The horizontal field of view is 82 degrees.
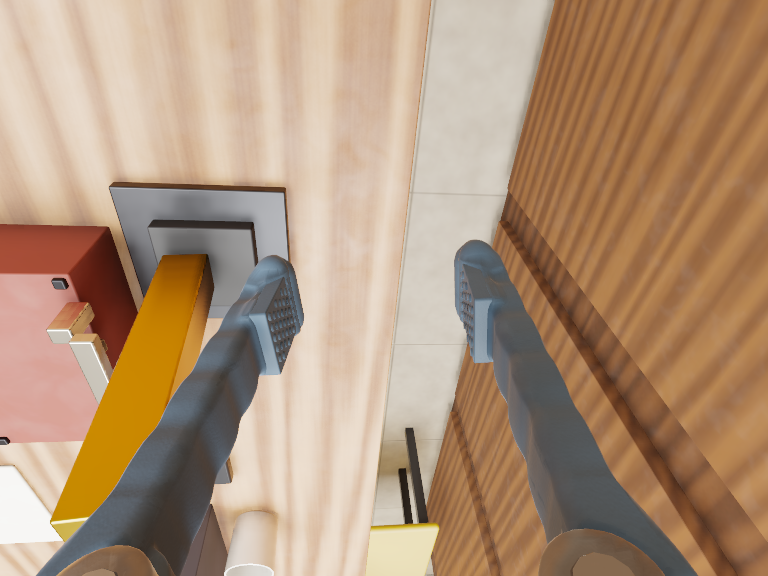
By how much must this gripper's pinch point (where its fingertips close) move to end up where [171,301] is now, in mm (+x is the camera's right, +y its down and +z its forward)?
(-164, 11, 170)

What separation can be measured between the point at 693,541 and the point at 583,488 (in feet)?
2.260

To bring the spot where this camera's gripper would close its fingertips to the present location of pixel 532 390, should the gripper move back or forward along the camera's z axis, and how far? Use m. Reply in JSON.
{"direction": "back", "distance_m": 0.075}

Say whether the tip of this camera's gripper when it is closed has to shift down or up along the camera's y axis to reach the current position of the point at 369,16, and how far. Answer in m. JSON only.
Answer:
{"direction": "up", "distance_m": 0.203}

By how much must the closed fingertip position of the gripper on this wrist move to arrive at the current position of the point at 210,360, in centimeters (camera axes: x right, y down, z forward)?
(-4.6, 2.1, -5.3)

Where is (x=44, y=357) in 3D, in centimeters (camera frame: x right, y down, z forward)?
(-30.7, 6.3, 39.7)

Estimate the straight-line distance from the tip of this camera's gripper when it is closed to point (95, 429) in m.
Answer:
0.196

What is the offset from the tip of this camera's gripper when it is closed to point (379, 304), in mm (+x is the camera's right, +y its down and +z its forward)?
(-2, 19, 320)

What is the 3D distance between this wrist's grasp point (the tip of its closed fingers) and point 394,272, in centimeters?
29.6

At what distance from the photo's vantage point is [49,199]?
1.287 ft

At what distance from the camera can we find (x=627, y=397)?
29.69 inches

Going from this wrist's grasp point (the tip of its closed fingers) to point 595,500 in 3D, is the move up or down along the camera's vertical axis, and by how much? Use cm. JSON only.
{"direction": "down", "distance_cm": 3.7}

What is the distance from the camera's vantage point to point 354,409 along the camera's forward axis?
60.4 centimetres

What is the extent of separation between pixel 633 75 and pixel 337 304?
0.611 m

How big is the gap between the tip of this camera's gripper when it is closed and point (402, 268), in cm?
124.7

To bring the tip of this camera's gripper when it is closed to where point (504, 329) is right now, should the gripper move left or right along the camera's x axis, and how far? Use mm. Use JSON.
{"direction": "right", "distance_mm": 37}

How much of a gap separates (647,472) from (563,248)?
1.437 ft

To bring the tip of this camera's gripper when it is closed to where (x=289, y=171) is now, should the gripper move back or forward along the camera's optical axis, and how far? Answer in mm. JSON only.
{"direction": "forward", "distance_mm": 219}

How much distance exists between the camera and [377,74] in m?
0.354

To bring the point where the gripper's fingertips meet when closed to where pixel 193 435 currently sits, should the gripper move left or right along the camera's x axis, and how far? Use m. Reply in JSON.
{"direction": "left", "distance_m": 0.041}
